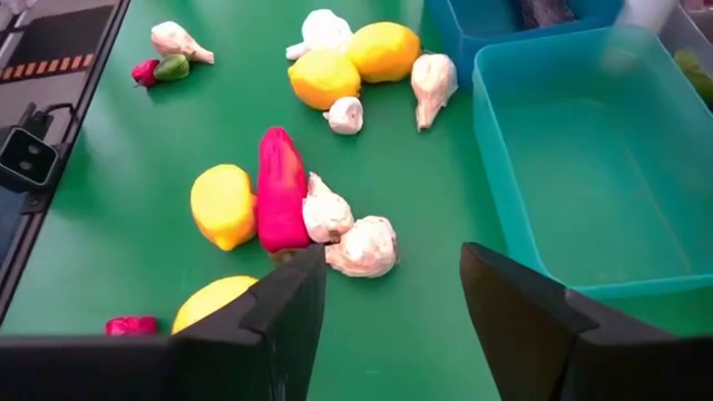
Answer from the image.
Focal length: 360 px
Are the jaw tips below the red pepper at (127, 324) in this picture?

No

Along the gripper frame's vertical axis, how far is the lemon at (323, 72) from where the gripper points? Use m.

0.05 meters up

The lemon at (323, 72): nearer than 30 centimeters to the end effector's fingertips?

Yes

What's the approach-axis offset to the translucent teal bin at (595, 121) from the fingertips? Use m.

0.21 meters

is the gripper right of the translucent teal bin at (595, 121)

No

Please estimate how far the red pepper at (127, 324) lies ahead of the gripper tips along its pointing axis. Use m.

0.11 meters

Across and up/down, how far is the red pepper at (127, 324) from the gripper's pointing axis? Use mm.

170 millimeters left, then 112 millimeters down

